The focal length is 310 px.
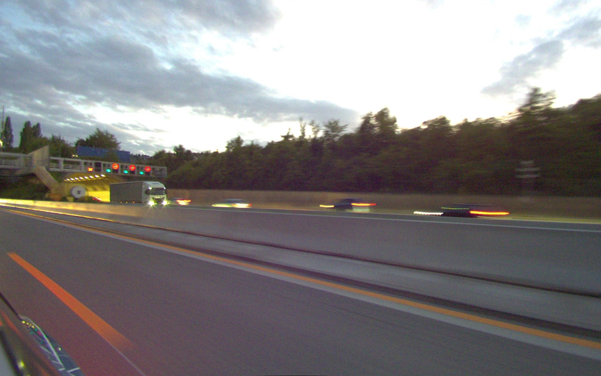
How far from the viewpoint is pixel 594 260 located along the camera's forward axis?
13.5 feet

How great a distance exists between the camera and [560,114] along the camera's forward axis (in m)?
33.5

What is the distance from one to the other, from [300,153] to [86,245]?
44.1 metres

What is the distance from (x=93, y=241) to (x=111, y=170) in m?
69.9

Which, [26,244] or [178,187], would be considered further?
[178,187]

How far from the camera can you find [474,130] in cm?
3474

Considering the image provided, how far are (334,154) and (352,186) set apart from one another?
42.9 ft

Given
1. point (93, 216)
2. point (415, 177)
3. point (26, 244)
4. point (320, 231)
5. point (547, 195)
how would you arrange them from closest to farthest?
point (320, 231) < point (26, 244) < point (93, 216) < point (547, 195) < point (415, 177)

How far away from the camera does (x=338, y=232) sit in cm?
670

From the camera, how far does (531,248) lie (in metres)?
4.56

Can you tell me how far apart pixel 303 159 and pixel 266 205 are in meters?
9.30

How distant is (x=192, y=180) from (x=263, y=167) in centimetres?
2133

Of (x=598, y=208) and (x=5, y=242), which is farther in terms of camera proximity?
(x=598, y=208)

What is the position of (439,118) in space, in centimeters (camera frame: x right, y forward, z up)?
(2087, 4548, 968)

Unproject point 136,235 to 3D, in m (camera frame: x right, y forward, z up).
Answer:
(-5.41, 10.59, -1.59)

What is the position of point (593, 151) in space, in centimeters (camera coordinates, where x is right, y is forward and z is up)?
(2689, 2826, 309)

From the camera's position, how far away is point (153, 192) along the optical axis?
47.4 metres

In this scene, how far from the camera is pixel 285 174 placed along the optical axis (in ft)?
170

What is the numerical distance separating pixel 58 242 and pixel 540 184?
3531cm

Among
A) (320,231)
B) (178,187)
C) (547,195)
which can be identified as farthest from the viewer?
(178,187)

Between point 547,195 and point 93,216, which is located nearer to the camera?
point 93,216

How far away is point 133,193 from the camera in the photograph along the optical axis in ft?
157

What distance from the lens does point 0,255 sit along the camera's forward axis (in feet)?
25.3
